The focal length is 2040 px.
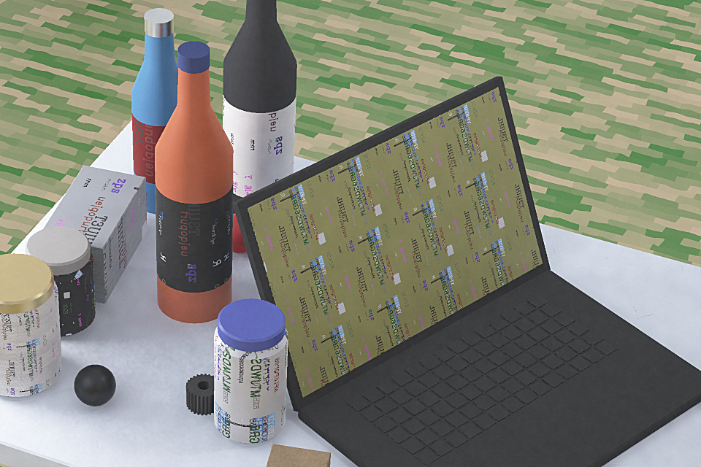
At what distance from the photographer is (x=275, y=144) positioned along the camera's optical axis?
212.2cm

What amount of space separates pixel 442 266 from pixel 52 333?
395 mm

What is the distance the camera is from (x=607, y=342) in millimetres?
2040

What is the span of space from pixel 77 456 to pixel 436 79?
2247mm

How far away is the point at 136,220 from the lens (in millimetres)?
2124

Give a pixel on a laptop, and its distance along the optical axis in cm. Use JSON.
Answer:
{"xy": [447, 306], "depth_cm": 204.8}

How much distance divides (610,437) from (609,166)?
6.360 ft

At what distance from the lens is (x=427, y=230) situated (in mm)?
2024

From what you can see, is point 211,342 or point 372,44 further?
point 372,44

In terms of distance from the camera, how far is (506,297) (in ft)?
6.862

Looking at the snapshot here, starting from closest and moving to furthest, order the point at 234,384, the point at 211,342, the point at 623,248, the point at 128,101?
the point at 234,384
the point at 211,342
the point at 623,248
the point at 128,101

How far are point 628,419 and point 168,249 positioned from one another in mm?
477

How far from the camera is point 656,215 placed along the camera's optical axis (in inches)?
146.10

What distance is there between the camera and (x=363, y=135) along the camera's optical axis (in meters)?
3.874

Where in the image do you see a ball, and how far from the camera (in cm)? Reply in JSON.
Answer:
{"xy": [95, 385], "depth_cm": 192.5}

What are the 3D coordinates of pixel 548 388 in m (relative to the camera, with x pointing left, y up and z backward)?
(-0.192, -0.151, -1.981)

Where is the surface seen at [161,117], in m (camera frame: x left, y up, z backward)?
(0.197, 0.120, -2.122)

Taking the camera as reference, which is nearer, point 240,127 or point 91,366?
point 91,366

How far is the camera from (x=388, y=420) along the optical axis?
76.14 inches
